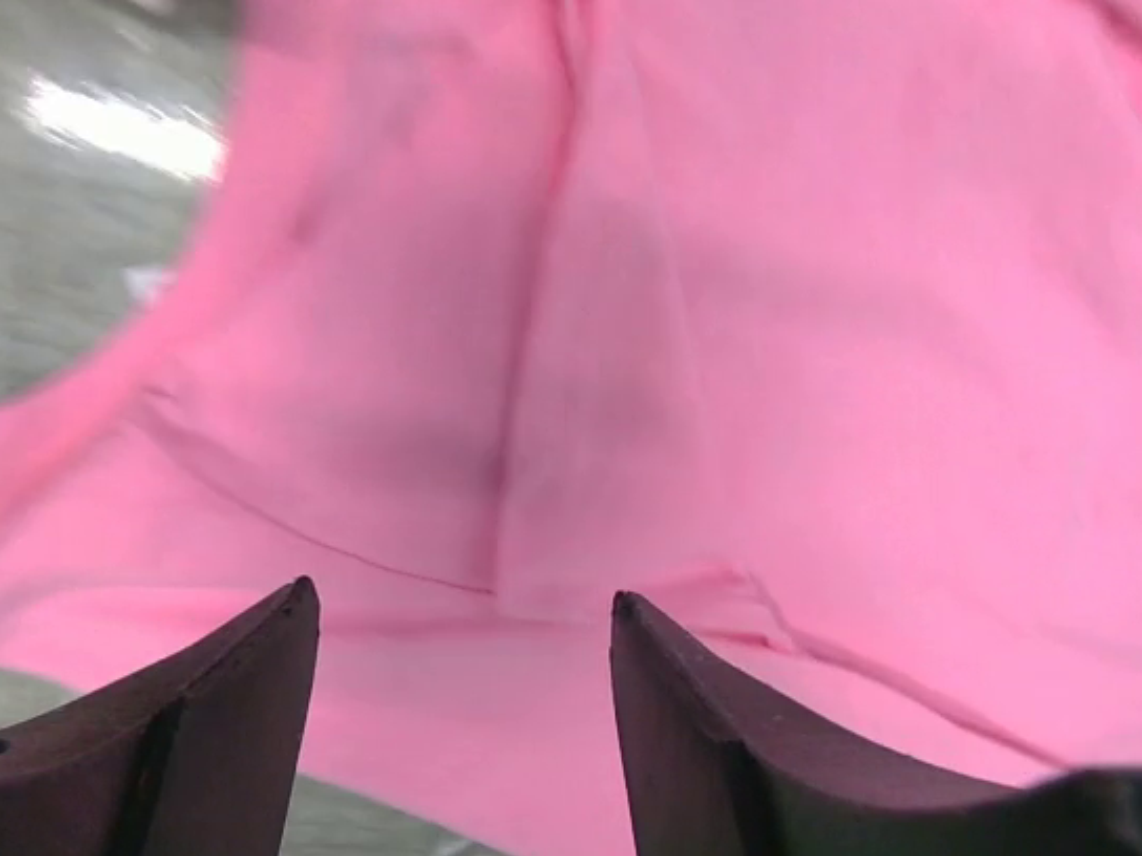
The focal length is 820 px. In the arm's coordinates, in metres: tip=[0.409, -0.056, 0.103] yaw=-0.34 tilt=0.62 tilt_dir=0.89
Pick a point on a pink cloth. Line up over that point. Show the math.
Pink cloth: pixel (746, 313)
Going straight down, the gripper lands at: (402, 476)
Gap right in the image ≈ 0.102 m
Gap up in the image ≈ 0.045 m
Image right, in the arm's axes = (cos(yaw), sin(yaw)) = (cos(-0.34), sin(-0.34)) = (0.943, -0.333)
Image up, in the arm's axes = (-sin(yaw), cos(yaw)) = (0.333, 0.943)
Move = gap right * image right + gap up * image up = 0.102 * (0.943, -0.333) + 0.045 * (0.333, 0.943) = (0.111, 0.008) m
Target = tip + move = (0.409, -0.056) + (0.111, 0.008) = (0.520, -0.048) m
Distance to move = sqrt(0.111^2 + 0.008^2) = 0.111 m
Lined up before moving (within 0.02 m)? 0.111 >= 0.02, so no
